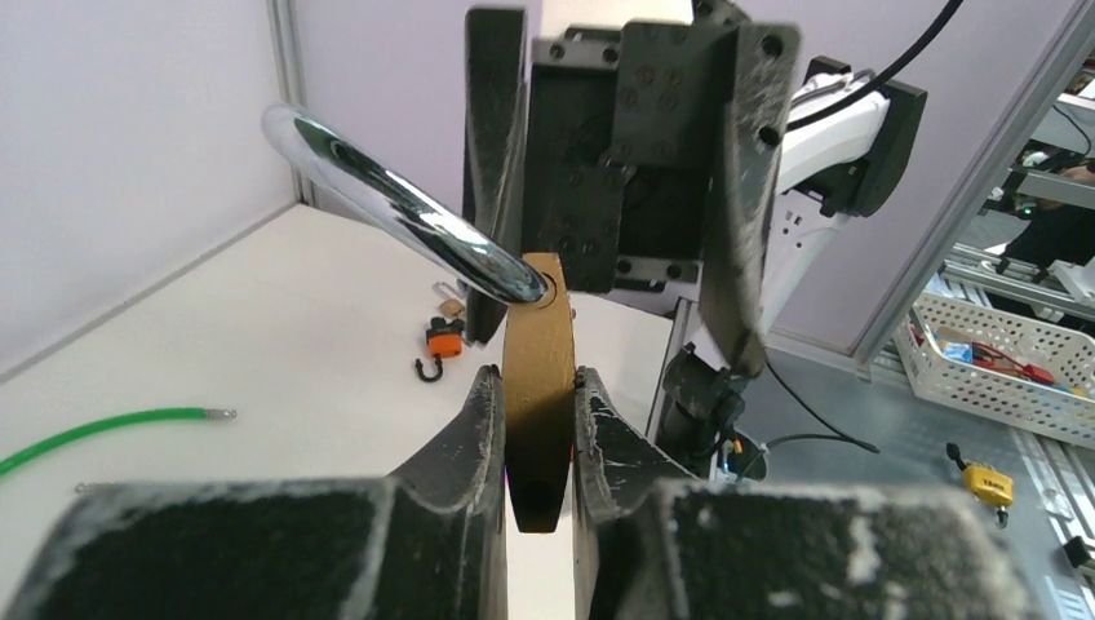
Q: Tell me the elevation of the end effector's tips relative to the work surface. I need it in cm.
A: I'd estimate 42.9 cm.
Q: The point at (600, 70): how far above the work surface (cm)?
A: Its height is 48.0 cm.
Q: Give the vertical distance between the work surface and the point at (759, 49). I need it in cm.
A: Its height is 50.0 cm.
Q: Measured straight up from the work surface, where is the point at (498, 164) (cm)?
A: Its height is 46.1 cm.
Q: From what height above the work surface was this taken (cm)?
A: The camera is at 53.5 cm.
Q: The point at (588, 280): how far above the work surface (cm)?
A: It's 41.4 cm up.
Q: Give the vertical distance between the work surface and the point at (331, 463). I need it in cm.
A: Its height is 0.0 cm.
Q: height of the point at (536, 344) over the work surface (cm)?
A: It's 44.8 cm up.
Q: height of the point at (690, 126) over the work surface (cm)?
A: It's 47.1 cm up.
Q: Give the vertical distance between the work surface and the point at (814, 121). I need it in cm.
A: Its height is 42.1 cm.
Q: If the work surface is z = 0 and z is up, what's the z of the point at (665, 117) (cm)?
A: Its height is 47.2 cm.
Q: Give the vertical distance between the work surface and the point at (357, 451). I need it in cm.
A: Its height is 0.0 cm.
